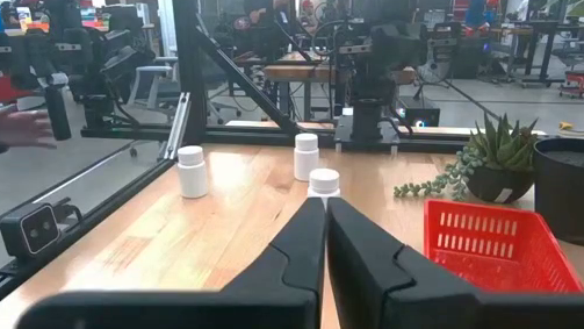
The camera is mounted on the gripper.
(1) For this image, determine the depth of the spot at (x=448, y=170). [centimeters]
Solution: about 56.3 centimeters
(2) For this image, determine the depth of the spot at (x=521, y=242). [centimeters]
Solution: about 39.0 centimeters
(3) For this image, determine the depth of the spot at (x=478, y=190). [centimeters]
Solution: about 53.1 centimeters
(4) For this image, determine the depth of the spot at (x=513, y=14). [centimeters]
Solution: about 362.2 centimeters
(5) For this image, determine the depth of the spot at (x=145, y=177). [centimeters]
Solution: about 61.9 centimeters
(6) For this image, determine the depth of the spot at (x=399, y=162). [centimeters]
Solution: about 69.1 centimeters
